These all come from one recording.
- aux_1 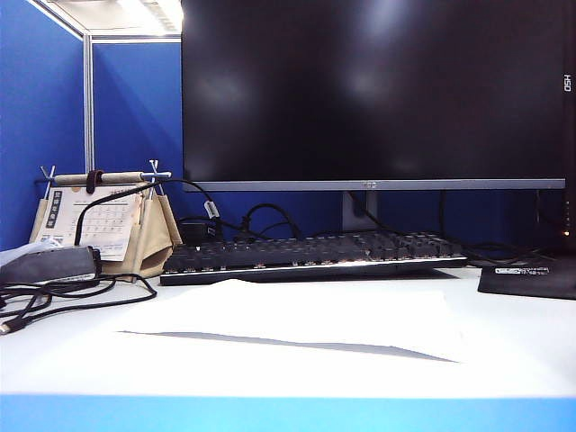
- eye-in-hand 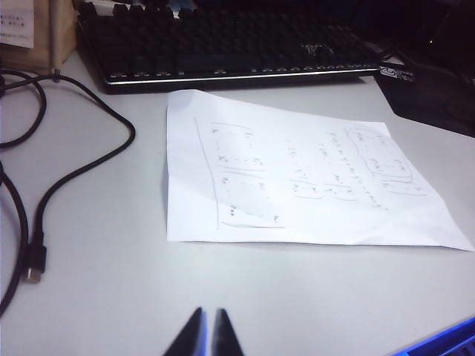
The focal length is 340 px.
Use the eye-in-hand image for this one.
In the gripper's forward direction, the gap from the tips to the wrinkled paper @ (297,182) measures 22 centimeters.
